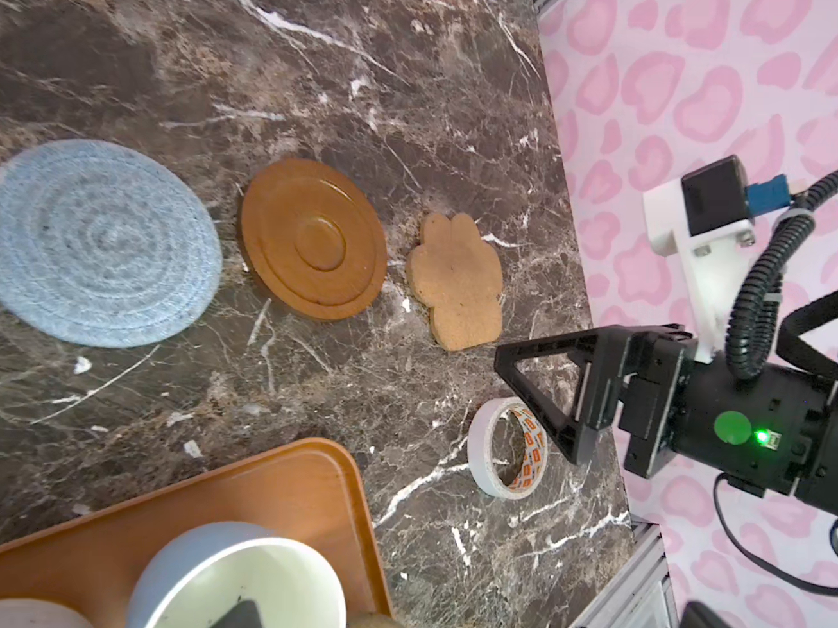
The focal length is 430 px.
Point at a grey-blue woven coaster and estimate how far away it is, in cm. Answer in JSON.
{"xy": [99, 247], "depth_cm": 23.4}
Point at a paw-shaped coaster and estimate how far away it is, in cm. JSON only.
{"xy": [453, 269], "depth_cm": 40.5}
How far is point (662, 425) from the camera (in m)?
0.205
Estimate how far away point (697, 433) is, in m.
0.215
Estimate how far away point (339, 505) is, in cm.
31.5
